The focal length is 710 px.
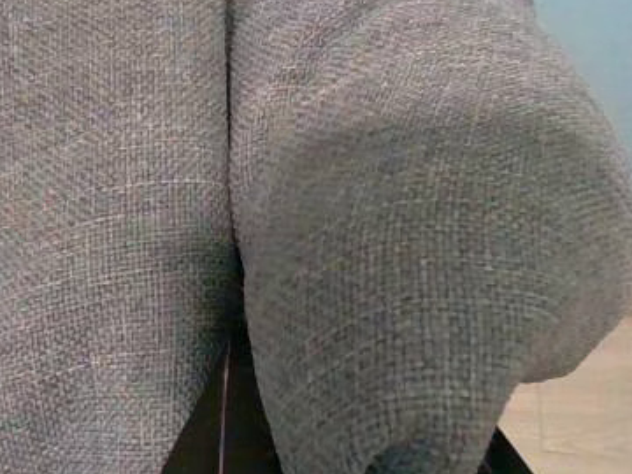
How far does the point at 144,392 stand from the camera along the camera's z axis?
89 millimetres

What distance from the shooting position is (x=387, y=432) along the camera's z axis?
2.39 inches

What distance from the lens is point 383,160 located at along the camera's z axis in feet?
0.240

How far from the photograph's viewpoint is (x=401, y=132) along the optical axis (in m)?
0.076

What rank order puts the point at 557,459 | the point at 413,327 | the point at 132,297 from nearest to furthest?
1. the point at 413,327
2. the point at 132,297
3. the point at 557,459

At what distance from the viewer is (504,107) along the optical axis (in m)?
0.076

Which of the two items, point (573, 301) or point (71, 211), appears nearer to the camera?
point (573, 301)

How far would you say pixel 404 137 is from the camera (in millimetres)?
75

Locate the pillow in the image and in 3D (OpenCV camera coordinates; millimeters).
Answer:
(406, 225), at (8, -1, 66)

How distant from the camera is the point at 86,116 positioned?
0.098m

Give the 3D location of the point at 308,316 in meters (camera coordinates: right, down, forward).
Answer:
(-0.001, 0.008, 0.068)

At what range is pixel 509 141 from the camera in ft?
0.235

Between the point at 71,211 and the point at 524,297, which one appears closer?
the point at 524,297

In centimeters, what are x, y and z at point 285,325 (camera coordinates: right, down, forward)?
(-0.3, 0.9, 7.0)

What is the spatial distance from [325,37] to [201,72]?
19mm

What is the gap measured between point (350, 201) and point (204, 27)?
5.1 cm

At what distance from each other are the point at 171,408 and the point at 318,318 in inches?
1.28
